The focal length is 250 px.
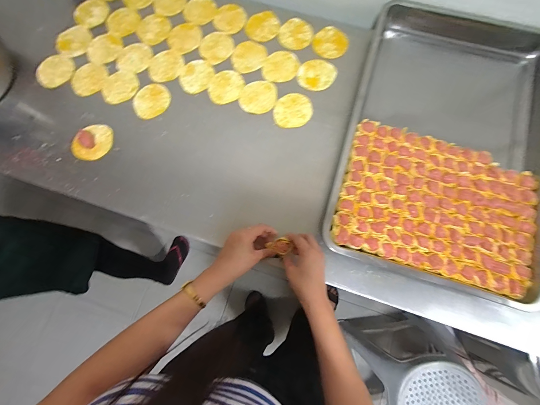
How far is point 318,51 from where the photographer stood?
1.988ft

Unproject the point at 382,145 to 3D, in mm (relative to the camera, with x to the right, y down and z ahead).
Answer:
(228, -114, 515)

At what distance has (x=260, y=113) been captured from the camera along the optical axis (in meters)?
0.573

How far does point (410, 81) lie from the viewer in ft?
2.312

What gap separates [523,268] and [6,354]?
1.955 metres

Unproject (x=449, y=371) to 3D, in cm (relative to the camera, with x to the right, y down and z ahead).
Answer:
(52.7, 49.7, 74.8)

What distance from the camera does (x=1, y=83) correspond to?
0.581 meters

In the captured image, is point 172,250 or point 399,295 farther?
point 172,250

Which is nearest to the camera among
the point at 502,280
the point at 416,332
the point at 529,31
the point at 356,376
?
the point at 356,376

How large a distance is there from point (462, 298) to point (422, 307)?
0.072 m

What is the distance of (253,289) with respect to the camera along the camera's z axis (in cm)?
123.1

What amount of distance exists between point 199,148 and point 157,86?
7.29 inches

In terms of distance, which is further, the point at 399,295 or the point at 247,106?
the point at 247,106

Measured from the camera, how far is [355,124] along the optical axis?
518 mm

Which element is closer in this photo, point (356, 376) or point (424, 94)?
point (356, 376)

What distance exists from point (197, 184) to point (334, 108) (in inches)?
13.63

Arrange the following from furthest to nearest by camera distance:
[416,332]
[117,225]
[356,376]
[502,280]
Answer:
1. [117,225]
2. [416,332]
3. [502,280]
4. [356,376]

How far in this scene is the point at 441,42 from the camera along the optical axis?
630 millimetres

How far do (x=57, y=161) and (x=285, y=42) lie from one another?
58.5 centimetres

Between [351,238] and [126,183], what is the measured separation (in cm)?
47.3

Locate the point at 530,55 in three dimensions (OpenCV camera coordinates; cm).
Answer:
(58.3, -33.0, 57.0)

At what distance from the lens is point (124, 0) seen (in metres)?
0.642

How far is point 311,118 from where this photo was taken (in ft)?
1.867
